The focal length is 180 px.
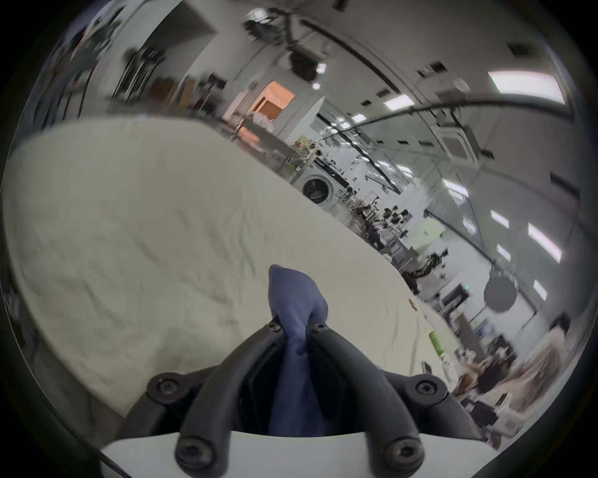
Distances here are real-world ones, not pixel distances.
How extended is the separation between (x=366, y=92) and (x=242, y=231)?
9.444 meters

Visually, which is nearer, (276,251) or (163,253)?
(163,253)

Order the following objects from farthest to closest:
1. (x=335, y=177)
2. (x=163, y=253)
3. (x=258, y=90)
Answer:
(x=258, y=90), (x=335, y=177), (x=163, y=253)

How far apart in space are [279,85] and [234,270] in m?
7.709

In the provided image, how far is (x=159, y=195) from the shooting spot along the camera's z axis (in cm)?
28.2

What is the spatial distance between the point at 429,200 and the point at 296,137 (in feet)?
21.646

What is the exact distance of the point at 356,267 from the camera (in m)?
0.751

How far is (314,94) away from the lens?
5.274m

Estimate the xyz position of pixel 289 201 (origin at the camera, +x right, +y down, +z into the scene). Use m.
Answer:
(-0.046, -0.180, 0.824)

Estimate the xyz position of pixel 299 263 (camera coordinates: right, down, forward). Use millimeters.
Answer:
(1, 66, 476)

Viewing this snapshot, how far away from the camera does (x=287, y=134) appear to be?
6.053 metres

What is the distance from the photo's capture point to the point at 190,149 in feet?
1.676

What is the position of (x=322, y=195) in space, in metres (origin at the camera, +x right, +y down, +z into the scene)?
(0.322, -0.609, 2.372)

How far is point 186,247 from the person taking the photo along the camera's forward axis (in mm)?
260

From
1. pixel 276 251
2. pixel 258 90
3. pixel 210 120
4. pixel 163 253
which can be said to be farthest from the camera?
pixel 258 90

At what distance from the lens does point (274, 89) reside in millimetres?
5196

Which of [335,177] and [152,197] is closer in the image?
[152,197]

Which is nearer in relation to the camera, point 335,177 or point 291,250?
point 291,250

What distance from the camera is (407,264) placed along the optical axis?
5103 millimetres

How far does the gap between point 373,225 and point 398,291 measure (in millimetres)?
5424

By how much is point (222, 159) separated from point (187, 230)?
50.2 centimetres

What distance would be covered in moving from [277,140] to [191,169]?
173.5 centimetres

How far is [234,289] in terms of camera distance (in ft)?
0.901
